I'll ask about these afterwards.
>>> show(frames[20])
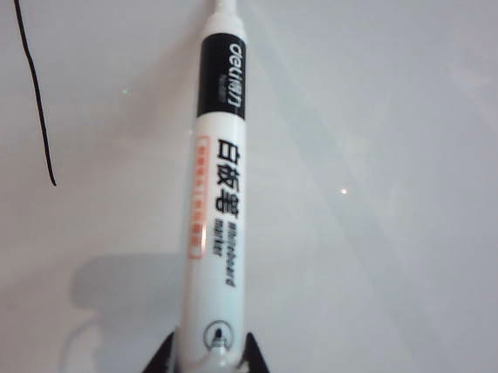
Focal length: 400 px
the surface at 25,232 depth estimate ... 8.9 inches
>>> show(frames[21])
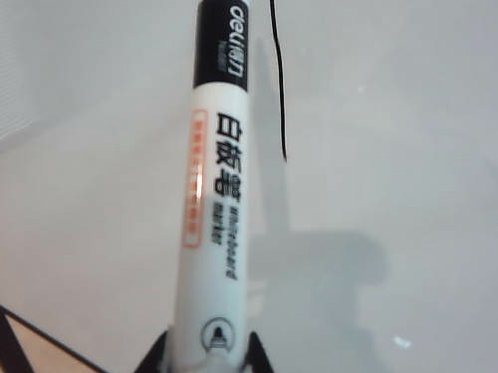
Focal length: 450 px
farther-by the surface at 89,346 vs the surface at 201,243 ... 19.5 inches
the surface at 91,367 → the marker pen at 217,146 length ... 23.7 inches
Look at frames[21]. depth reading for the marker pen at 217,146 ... 4.3 inches
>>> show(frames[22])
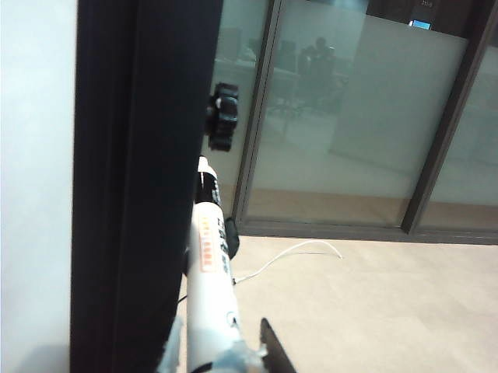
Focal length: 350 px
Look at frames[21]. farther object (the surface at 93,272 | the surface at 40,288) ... the surface at 40,288
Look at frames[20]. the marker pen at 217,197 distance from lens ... 4.3 inches
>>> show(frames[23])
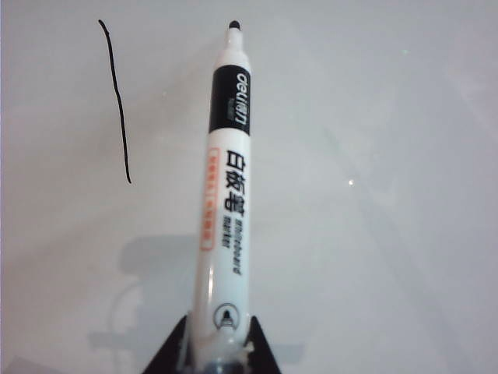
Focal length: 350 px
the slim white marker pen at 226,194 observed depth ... 4.2 inches
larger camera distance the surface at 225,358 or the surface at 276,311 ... the surface at 276,311
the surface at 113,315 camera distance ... 13.3 inches
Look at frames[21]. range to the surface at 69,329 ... 23.5 inches
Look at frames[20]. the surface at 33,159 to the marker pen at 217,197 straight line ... 5.4 inches
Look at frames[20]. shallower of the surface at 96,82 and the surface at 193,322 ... the surface at 193,322
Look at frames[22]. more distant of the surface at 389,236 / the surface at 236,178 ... the surface at 389,236
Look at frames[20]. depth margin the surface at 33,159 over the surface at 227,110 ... 3.2 inches
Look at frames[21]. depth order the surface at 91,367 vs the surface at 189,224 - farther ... the surface at 91,367
